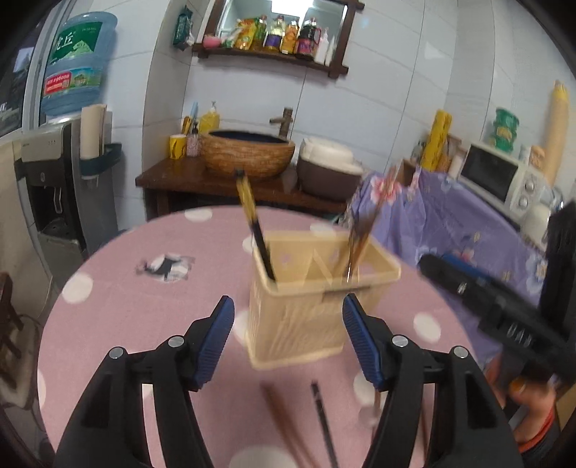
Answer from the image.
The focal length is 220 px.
Query: For this image, is the spot at 233,250 less than 28 centimeters away from the camera?
1. No
2. Yes
Result: 1.
Query: Of the spot at 202,372 and the spot at 251,170, is the latter farther from the camera?
1. Yes
2. No
Result: 1.
Query: Is the spot at 406,376 farther from the camera than the spot at 219,269?
1. No
2. Yes
Result: 1.
Query: Give the depth of the spot at 255,199 relative to the camera.
1. 173.2 centimeters
2. 74.6 centimeters
3. 113.7 centimeters
Result: 2.
Query: Camera-to-spot at 289,129 range?
1. 196.2 centimeters
2. 103.7 centimeters
Result: 2.
Query: Can you estimate how far the spot at 219,269 is from the spot at 406,376?
1. 105.6 centimeters
2. 35.8 centimeters
3. 181.3 centimeters
4. 61.5 centimeters
Result: 2.
